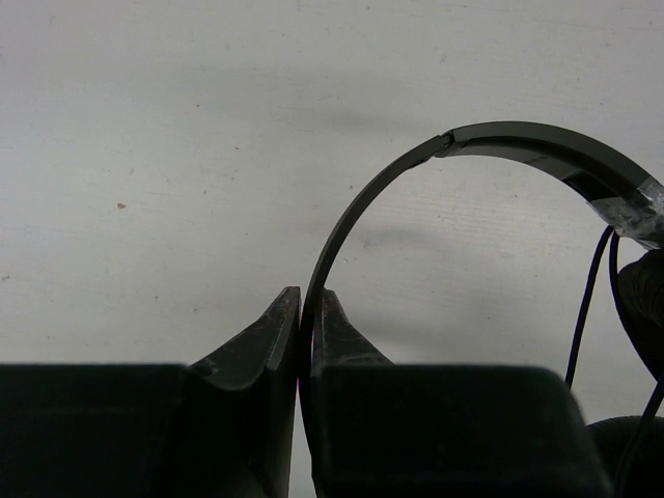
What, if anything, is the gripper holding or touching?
The gripper is holding a dark, curved band that resembles a headband.
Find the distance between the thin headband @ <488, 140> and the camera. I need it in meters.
0.139 m
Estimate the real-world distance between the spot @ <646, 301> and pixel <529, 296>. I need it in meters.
0.171 m
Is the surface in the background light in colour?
Yes, it is.
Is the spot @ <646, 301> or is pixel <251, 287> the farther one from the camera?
pixel <251, 287>
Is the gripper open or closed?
The gripper is nearly closed, with its fingers on either side of a thin, dark band.
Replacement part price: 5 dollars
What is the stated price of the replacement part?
5 dollars
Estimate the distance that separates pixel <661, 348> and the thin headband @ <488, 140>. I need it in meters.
0.094 m
